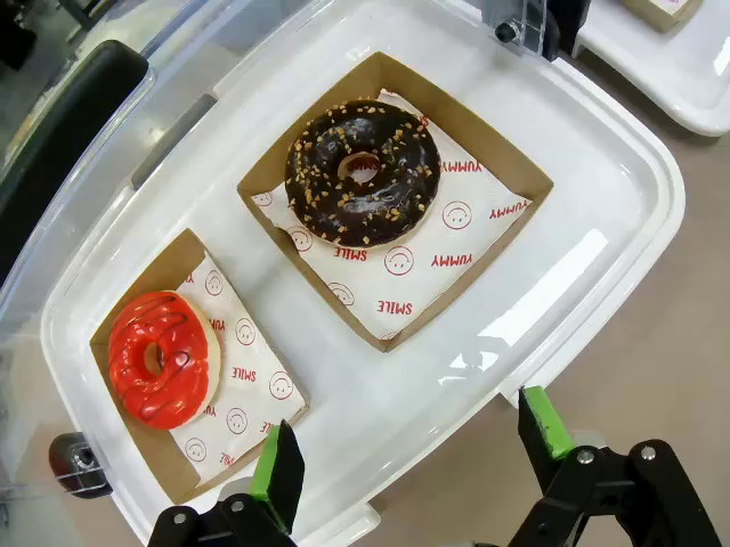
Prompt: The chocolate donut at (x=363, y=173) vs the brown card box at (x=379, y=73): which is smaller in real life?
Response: chocolate donut

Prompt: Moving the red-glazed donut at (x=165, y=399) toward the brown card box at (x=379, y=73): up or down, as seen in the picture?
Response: up

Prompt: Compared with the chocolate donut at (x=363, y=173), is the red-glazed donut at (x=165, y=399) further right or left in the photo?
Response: left

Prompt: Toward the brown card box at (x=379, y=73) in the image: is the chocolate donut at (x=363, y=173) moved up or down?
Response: up

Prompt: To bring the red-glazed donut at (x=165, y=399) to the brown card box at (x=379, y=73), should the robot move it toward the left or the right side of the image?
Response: right

